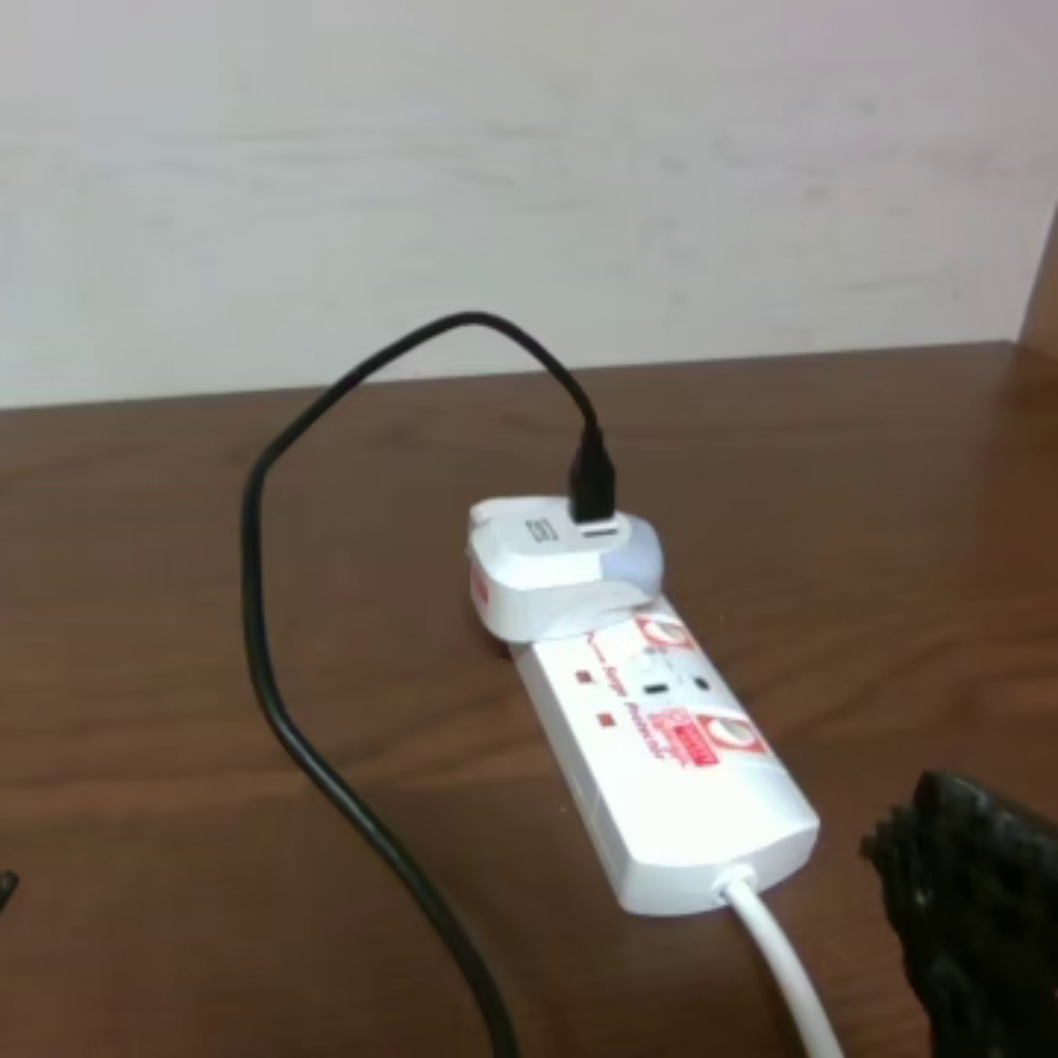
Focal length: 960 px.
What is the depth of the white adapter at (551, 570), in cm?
35.2
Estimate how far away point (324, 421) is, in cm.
57.3
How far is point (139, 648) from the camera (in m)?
0.387
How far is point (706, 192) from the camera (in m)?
0.597
